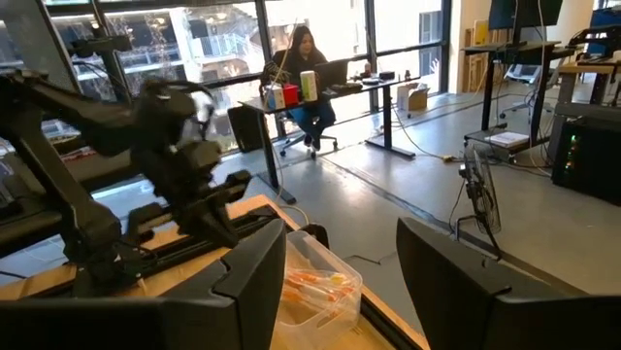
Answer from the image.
Input: Can you tell me which is farther away, point [512, 144] or point [382, 243]?
Output: point [512, 144]
Input: In this picture, how far from the camera is point [566, 217], in meters?
Output: 2.03 m
Input: Say the depth of point [260, 101]. In meters, please.
Output: 2.68 m
Input: Let me know whether point [392, 82] is farther from the camera than 7 m. Reply YES or NO.
Output: NO
Input: How long would a straight line from point [566, 217] to point [254, 69] be, in meters?
Output: 3.27 m
Input: how far is it point [392, 82] to point [512, 144]
In meters, please.
Output: 1.22 m
